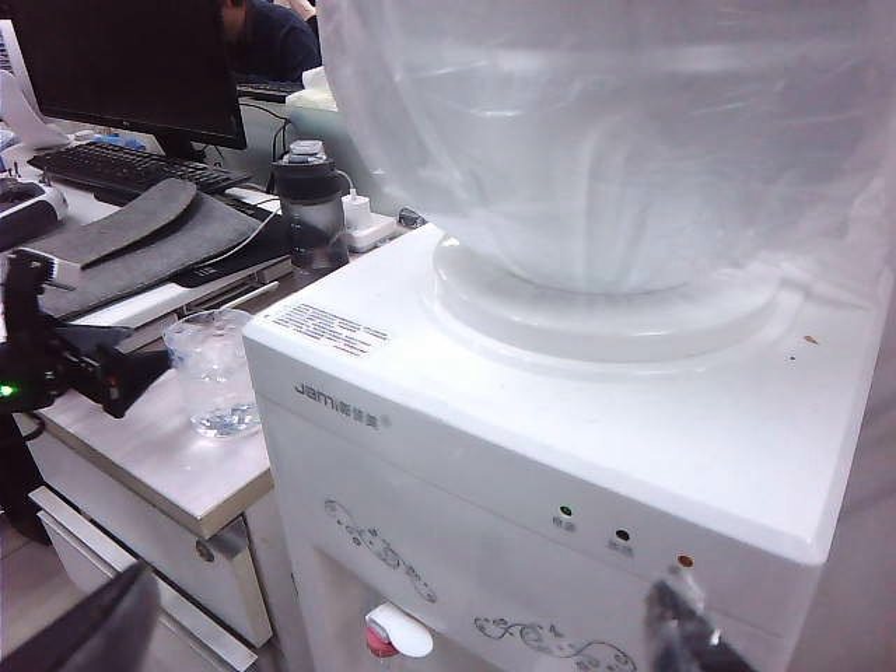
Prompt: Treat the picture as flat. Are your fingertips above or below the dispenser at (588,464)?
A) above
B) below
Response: B

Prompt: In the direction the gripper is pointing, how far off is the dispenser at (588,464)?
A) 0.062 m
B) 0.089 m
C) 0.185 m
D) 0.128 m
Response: D

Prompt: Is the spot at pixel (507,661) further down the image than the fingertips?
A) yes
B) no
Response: A

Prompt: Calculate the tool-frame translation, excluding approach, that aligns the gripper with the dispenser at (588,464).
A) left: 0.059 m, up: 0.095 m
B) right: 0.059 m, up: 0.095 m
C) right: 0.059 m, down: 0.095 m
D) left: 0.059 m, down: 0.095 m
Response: C

